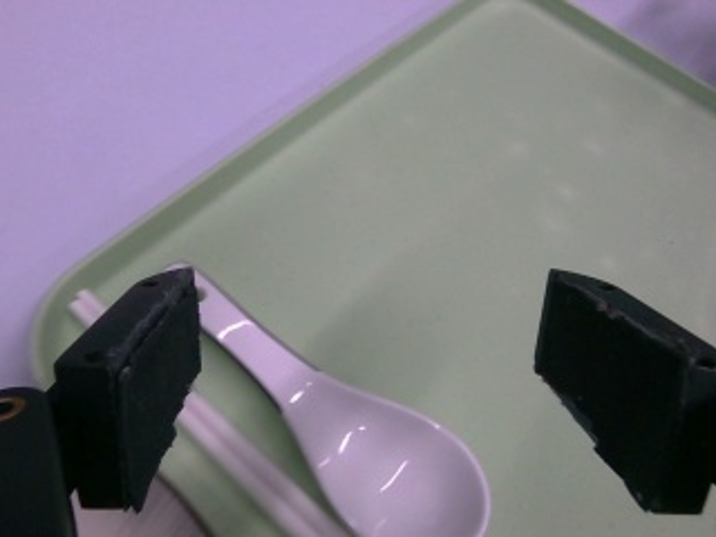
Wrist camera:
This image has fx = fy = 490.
Point to a spoon, then give the depth in centimeters. (Use "None" if it's out of view.)
(345, 430), 16.5 cm
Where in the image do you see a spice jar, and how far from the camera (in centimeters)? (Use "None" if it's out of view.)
None
